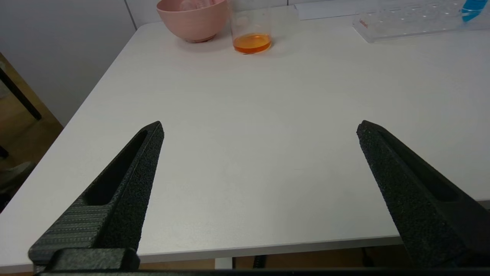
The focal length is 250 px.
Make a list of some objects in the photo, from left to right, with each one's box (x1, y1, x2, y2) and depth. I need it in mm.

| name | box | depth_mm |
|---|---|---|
| pink bowl | [157, 0, 228, 43] | 463 |
| clear cup | [227, 0, 272, 54] | 423 |
| clear plastic tray | [353, 0, 490, 43] | 460 |

